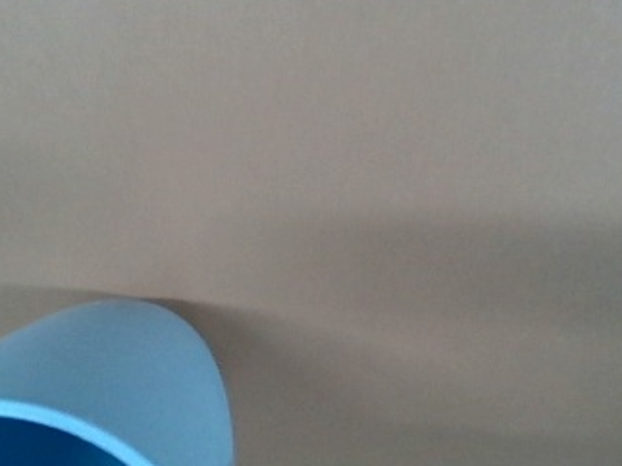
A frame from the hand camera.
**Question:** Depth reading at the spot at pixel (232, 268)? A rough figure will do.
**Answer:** 226 millimetres

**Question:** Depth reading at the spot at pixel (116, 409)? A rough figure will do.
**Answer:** 138 millimetres

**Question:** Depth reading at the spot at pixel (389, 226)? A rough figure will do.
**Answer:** 224 millimetres

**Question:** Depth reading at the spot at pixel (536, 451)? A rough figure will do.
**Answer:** 241 millimetres

